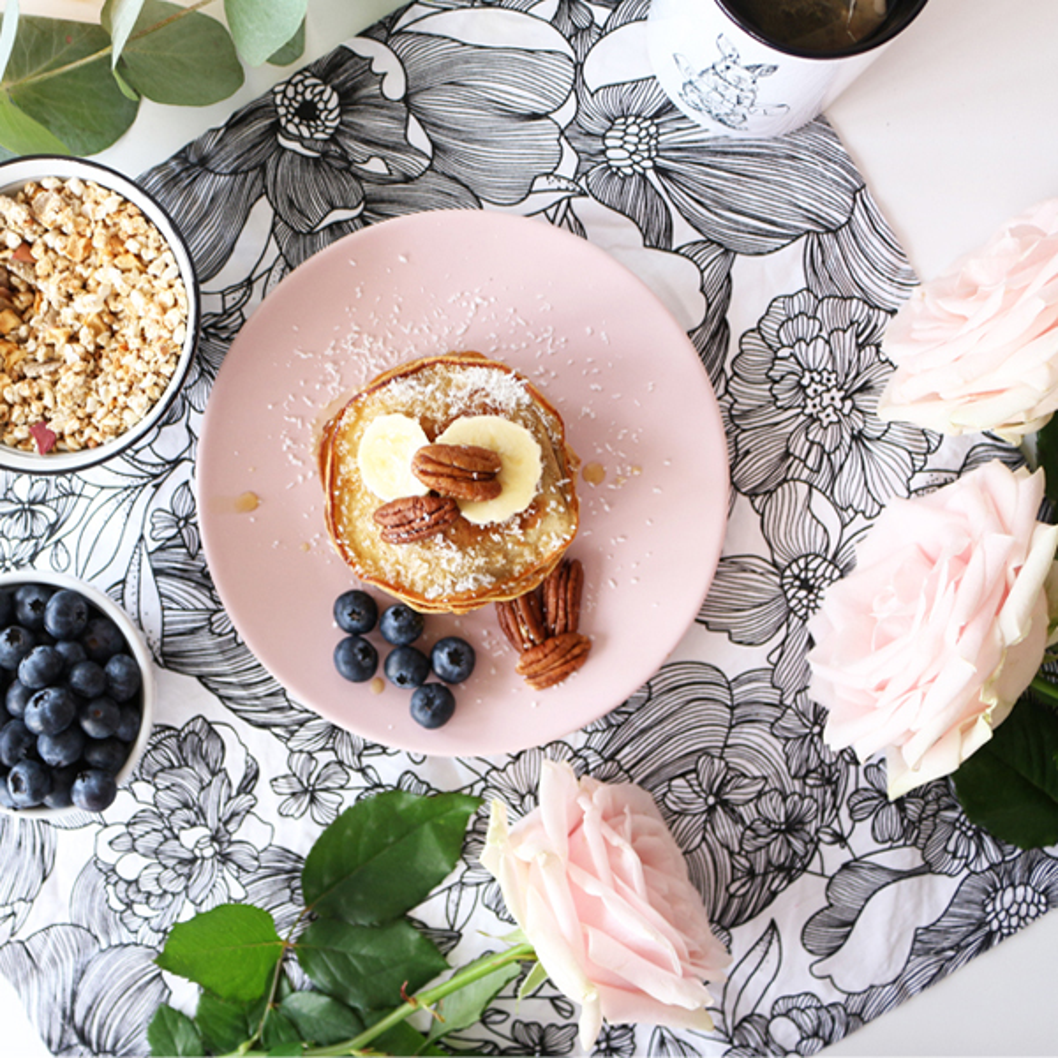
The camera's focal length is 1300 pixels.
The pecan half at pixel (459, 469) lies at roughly 42.1 centimetres from the camera.
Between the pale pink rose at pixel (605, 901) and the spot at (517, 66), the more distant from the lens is the spot at (517, 66).
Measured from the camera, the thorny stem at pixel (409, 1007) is 45.3 centimetres away.
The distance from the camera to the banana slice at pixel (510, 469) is 43.2 centimetres.
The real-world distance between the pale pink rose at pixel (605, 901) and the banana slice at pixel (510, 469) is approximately 14.3 centimetres.
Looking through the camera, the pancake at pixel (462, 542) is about 44.3 centimetres away.
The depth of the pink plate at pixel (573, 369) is 47.0 centimetres.
